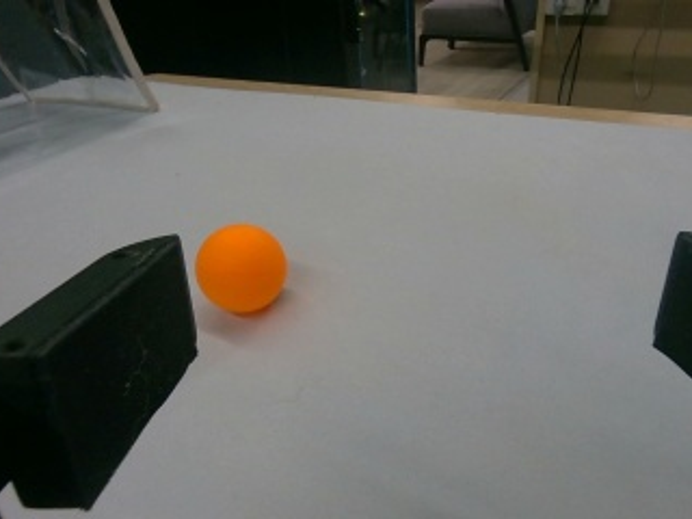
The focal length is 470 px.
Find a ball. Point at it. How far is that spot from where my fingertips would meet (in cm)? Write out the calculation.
Where the fingertips would meet: at (427, 286), depth ≈ 11.2 cm
Ball: at (241, 267), depth ≈ 20.0 cm
Ahead = object depth - fingertip depth = 20.0 - 11.2 = 8.8 cm
Right of the fingertips ≈ -7.2 cm
Down from the fingertips ≈ -0.3 cm
Straight-line distance = √(ahead² + right² + down²) = √(8.8² + (-7.2)² + (-0.3)²) = 11.4 cm
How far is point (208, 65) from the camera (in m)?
1.324
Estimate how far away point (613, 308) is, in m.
0.205
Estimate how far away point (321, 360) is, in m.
0.191
